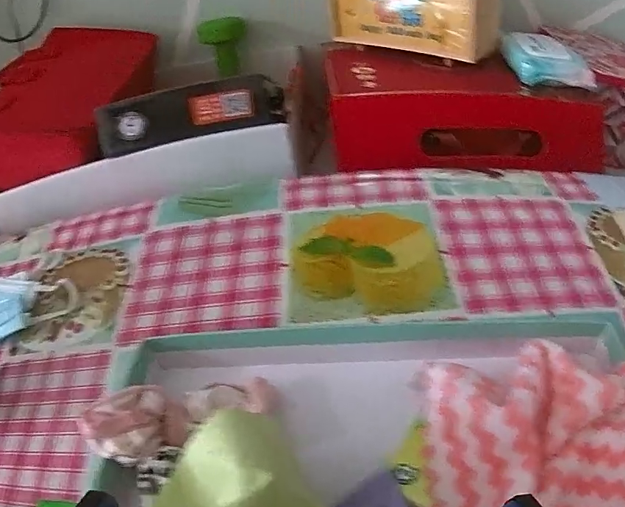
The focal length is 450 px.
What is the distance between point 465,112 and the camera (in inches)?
18.36

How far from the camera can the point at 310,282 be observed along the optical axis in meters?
0.320

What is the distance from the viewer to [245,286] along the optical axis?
32.6cm

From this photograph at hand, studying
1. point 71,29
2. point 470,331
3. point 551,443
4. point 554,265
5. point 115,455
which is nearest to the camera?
point 551,443

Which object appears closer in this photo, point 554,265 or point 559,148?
point 554,265

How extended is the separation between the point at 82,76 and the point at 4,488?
1.632 feet

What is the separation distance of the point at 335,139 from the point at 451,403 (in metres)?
0.347

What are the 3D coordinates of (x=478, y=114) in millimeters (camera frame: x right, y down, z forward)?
(180, -163, 466)

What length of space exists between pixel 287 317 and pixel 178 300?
0.286 ft

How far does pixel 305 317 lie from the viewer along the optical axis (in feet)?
0.975

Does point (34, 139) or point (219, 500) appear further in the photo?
point (34, 139)

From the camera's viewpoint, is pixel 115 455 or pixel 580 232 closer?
pixel 115 455

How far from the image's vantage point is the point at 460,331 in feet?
0.814

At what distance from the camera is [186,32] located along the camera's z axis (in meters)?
0.650

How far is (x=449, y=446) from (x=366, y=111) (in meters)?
0.372

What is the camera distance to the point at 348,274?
1.055 ft

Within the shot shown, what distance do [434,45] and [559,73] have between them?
15.5 centimetres

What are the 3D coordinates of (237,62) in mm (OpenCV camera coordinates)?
(-114, -307, 664)

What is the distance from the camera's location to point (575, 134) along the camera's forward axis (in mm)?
464

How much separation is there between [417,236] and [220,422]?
222mm

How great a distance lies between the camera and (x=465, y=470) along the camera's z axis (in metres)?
0.174

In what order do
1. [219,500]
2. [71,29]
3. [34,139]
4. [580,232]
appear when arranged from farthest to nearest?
[71,29], [34,139], [580,232], [219,500]

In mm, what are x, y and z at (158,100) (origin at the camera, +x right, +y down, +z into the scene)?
(-155, -166, 434)
